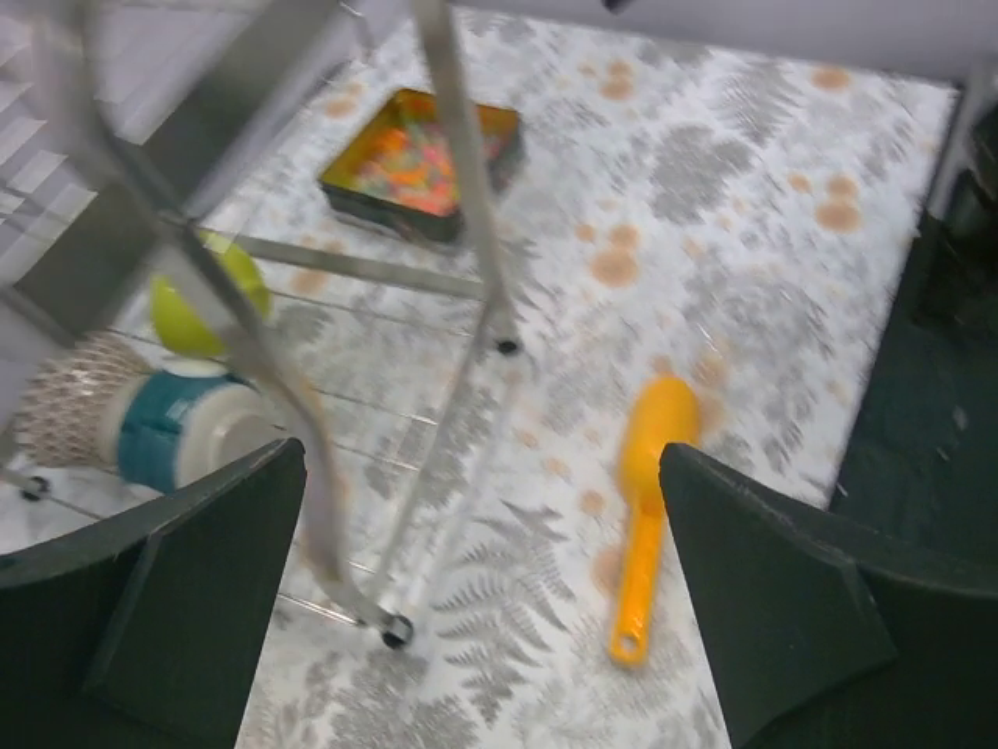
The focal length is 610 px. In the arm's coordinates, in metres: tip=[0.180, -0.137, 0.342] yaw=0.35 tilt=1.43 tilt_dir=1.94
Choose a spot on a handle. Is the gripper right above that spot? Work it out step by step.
Handle: pixel (629, 640)
Where the gripper would land: (550, 652)
Gap right in the image ≈ 0.055 m
Gap up in the image ≈ 0.004 m
Image right, in the arm's axes = (cos(yaw), sin(yaw)) = (cos(0.35), sin(0.35)) = (0.939, 0.343)
Image up, in the arm's axes = (-sin(yaw), cos(yaw)) = (-0.343, 0.939)
Move = gap right × image right + gap up × image up = 0.055 × (0.939, 0.343) + 0.004 × (-0.343, 0.939) = (0.050, 0.023) m
New position = tip + move = (0.180, -0.137) + (0.050, 0.023) = (0.230, -0.114) m
Distance to move = √(0.050² + 0.023²) = 0.055 m
Lined up (within 0.02 m)? 0.055 ≥ 0.02, so no
